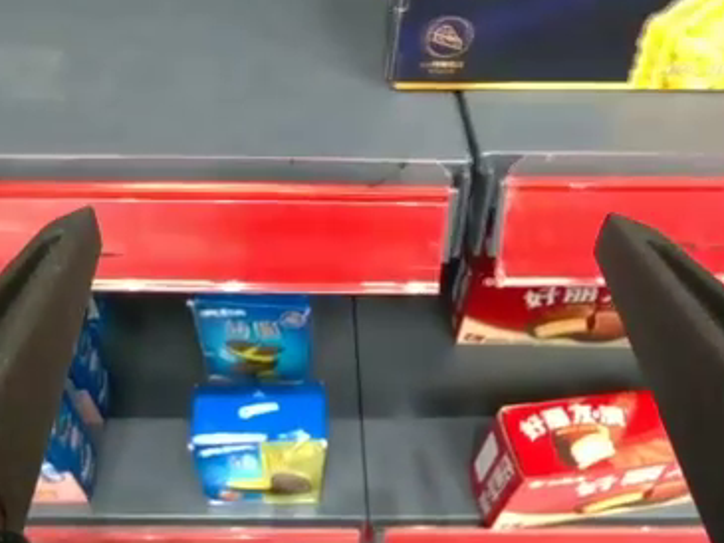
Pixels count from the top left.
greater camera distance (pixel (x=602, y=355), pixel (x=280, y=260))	Pixel (x=602, y=355)
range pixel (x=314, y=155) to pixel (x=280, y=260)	4 cm
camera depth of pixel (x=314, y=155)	22 cm
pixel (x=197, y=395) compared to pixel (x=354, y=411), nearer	Pixel (x=197, y=395)
